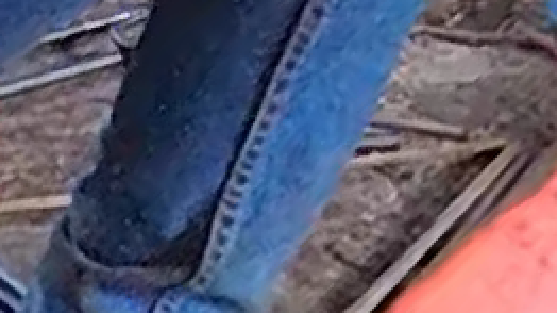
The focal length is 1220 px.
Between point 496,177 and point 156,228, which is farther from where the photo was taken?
point 496,177

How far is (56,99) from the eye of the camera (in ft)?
1.880

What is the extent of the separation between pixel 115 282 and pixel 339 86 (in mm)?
134

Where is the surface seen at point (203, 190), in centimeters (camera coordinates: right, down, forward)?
(-3.3, 1.5, 54.1)

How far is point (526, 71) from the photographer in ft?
3.968

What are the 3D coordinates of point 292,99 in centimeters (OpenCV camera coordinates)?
(0.6, -2.5, 52.8)

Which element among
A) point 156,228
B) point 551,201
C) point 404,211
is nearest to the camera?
point 551,201

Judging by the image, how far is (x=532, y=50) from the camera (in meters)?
1.259

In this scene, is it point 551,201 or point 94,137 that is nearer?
point 551,201

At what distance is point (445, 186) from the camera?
102.8 centimetres

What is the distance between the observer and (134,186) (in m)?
0.557

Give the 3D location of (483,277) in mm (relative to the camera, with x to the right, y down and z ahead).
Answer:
(17, 10, 106)

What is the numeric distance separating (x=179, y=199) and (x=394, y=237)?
1.443ft

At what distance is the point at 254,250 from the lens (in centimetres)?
56.4

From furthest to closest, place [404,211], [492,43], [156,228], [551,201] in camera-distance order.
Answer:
[492,43] > [404,211] > [156,228] > [551,201]

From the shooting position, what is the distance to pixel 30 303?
22.09 inches

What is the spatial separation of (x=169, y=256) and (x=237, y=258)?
3.4 centimetres

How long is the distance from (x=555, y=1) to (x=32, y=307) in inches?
34.16

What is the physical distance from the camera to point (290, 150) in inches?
21.45

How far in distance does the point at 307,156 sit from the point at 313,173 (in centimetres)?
1.1

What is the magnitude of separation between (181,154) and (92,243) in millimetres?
61

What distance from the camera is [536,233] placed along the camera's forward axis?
10.2 cm

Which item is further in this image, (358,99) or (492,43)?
(492,43)
